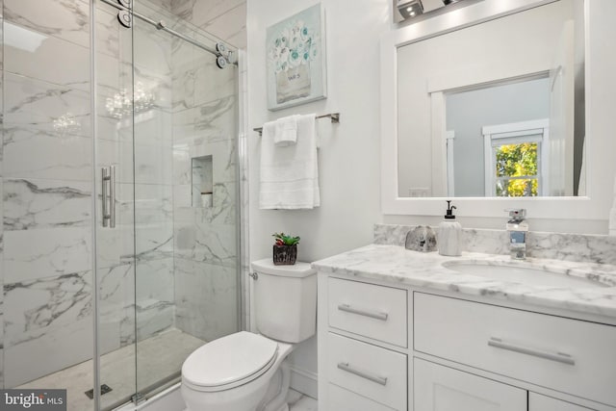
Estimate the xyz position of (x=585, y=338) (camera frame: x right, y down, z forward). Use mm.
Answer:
(589, 282, 640)

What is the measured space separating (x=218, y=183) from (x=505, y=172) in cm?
146

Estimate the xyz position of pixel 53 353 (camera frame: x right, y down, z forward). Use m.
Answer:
(-1.50, 0.87, 1.78)

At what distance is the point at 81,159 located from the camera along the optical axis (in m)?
1.89

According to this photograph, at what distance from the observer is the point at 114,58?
1.48m

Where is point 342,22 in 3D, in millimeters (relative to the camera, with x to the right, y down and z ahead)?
(172, -923, 1522)

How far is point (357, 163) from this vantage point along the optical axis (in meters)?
1.50

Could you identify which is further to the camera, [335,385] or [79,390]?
[79,390]

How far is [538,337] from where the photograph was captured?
688mm

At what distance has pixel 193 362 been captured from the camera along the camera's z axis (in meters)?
1.21

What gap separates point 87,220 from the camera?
1931 mm

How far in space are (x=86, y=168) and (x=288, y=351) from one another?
1683 millimetres

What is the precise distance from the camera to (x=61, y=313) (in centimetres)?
182

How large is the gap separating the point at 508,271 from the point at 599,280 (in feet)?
0.74

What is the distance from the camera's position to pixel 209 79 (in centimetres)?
179

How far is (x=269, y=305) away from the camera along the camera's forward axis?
150 centimetres

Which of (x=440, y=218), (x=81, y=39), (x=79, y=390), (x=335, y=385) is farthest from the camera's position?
(x=81, y=39)

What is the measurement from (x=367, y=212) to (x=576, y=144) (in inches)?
31.8

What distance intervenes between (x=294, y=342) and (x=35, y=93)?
2.00 metres

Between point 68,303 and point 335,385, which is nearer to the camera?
point 335,385

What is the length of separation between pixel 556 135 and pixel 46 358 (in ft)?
9.00

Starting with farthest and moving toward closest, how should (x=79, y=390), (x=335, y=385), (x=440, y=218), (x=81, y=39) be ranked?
(x=81, y=39) > (x=79, y=390) > (x=440, y=218) > (x=335, y=385)
